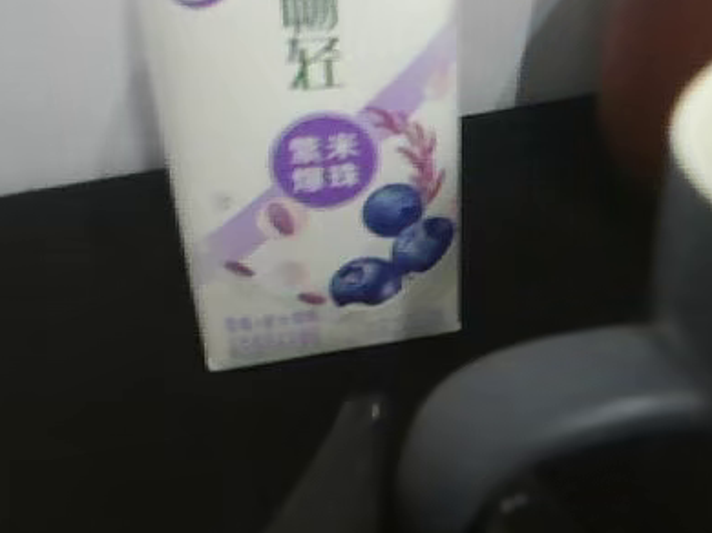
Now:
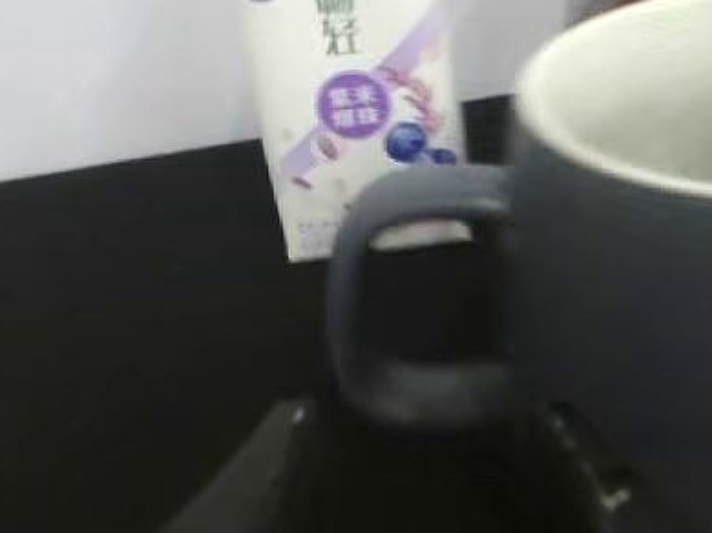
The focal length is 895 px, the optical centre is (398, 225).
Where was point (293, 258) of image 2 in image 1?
[215, 366]
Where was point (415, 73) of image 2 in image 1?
[415, 116]
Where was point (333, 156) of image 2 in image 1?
[288, 231]
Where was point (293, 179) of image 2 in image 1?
[225, 263]
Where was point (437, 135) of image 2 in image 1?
[433, 199]
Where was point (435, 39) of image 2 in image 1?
[444, 68]
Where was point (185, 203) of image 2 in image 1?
[41, 276]
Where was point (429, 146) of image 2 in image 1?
[424, 216]
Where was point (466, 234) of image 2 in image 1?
[457, 322]
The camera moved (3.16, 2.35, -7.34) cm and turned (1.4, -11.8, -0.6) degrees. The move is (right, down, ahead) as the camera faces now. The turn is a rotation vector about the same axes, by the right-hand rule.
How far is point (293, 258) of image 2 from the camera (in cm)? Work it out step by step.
Same point in image 1: (215, 366)
Lens distortion: small
With the camera's turn undone = (215, 366) rotated by (-1.4, 11.8, 0.6) degrees = (400, 385)
Disparity in y = 385 - 258 = 127 px
Pixels from centre = 385 - 225 = 160 px
Depth = (focal length × move down - pixels from centre × move ahead) / disparity = (895 × 2.35 - 160 × (-7.34)) / 127 = (2103.25 - (-1174.4)) / 127 = 3277.65 / 127 = 25.8 cm
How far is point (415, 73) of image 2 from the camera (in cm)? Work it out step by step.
Same point in image 1: (415, 116)
Lens distortion: small
With the camera's turn undone = (415, 116) rotated by (-1.4, 11.8, 0.6) degrees = (604, 137)
Disparity in x = 604 - 415 = 189 px
Pixels from centre = 604 - 398 = 206 px
Depth = (focal length × move right - pixels from centre × move ahead) / disparity = (895 × 3.16 - 206 × (-7.34)) / 189 = (2828.2 - (-1512.04)) / 189 = 4340.24 / 189 = 23.0 cm
